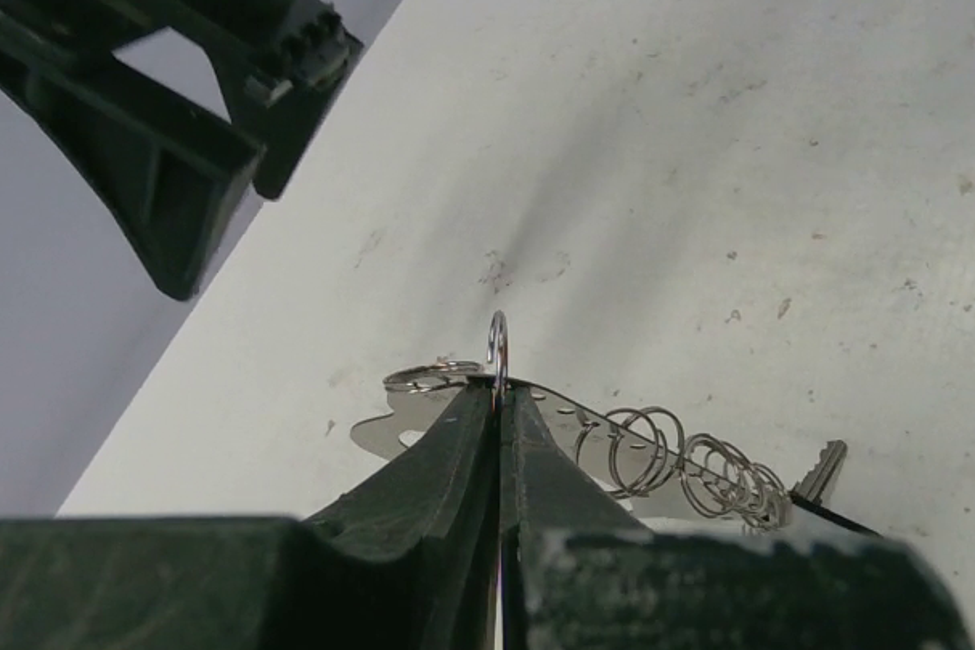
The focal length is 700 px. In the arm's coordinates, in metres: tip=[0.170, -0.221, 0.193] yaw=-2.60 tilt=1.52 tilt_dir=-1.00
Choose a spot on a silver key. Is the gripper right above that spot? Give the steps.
Silver key: at (813, 488)
Going straight down, the gripper lands at: (744, 596)
Error right in the picture ≈ 0.036 m
Error up in the picture ≈ 0.038 m
Picture right, in the arm's axes = (cos(yaw), sin(yaw)) = (cos(-2.60), sin(-2.60)) = (-0.857, -0.516)
Picture up, in the arm's axes = (-sin(yaw), cos(yaw)) = (0.516, -0.857)
Move = error right · picture right + error up · picture up = 0.036 · (-0.857, -0.516) + 0.038 · (0.516, -0.857) = (-0.011, -0.051) m
Goal = tip + move = (0.170, -0.221) + (-0.011, -0.051) = (0.159, -0.272) m
Distance to move = √((-0.011)² + (-0.051)²) = 0.052 m
Lined up (within 0.02 m)? 0.052 ≥ 0.02, so no
